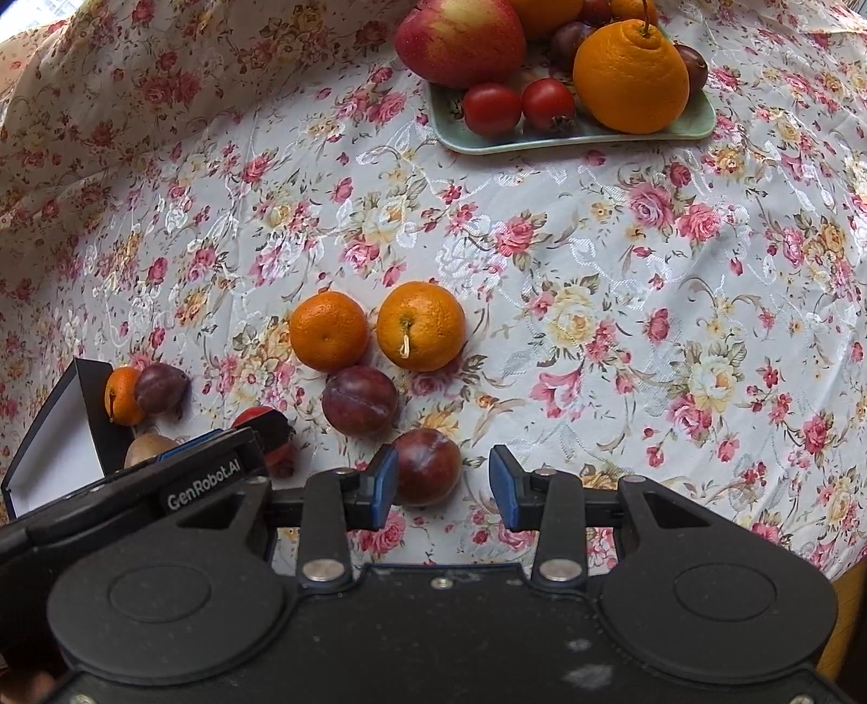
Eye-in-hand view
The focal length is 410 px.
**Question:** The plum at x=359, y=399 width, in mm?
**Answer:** 35 mm

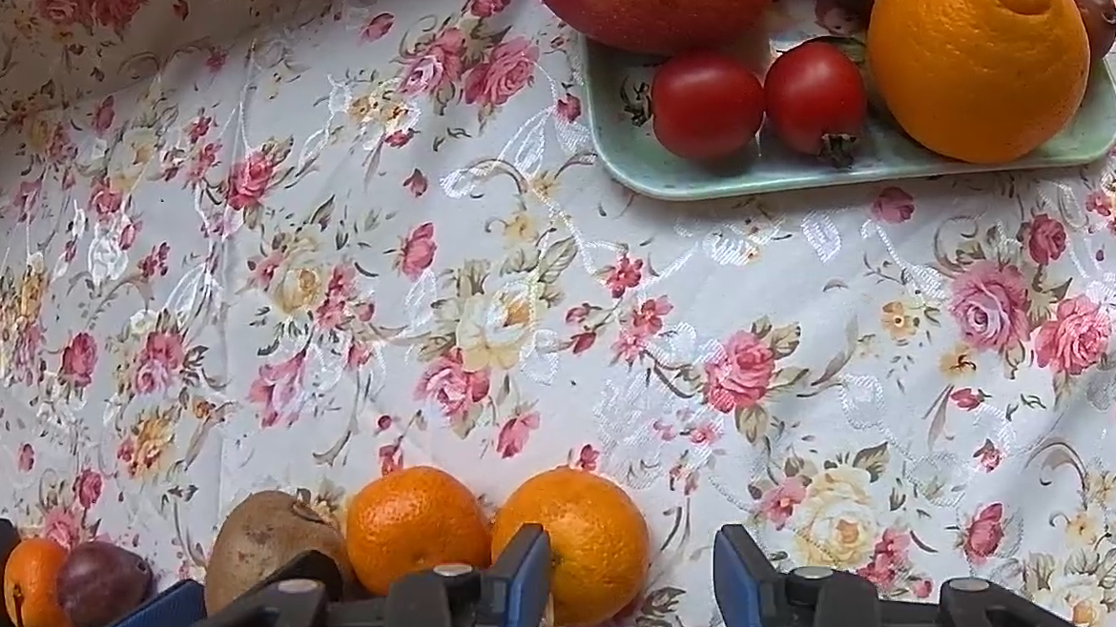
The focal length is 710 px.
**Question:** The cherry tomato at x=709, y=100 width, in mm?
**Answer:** 32 mm

